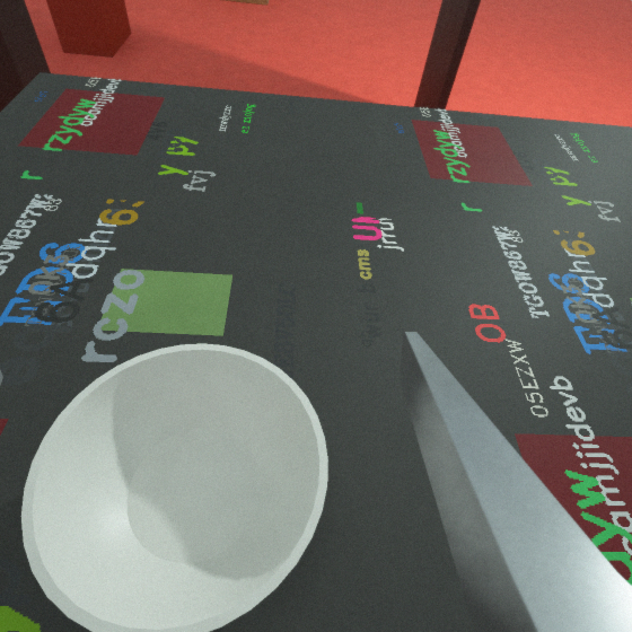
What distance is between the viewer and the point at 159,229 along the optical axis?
26.9 centimetres

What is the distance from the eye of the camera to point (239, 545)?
0.155 metres

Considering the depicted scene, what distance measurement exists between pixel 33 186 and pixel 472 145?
352 millimetres

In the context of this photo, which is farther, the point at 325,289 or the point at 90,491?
the point at 325,289

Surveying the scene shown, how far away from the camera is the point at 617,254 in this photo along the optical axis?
29.7 centimetres

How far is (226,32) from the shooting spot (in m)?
2.333

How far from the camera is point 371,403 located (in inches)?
8.02

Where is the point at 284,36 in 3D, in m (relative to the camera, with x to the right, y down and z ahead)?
(-0.175, -1.575, 2.374)

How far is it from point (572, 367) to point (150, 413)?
8.51 inches

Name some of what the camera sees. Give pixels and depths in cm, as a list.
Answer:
- bowl (175, 491): 16.6 cm

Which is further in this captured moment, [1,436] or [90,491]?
[1,436]

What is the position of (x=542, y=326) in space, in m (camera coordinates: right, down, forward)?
(0.132, 0.006, 0.246)

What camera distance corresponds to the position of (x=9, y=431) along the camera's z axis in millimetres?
179

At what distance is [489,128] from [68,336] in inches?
15.68

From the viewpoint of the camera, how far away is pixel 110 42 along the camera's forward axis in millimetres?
1936

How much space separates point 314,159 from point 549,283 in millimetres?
196

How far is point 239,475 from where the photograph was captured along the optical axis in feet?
0.565

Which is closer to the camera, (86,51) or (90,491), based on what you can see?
(90,491)
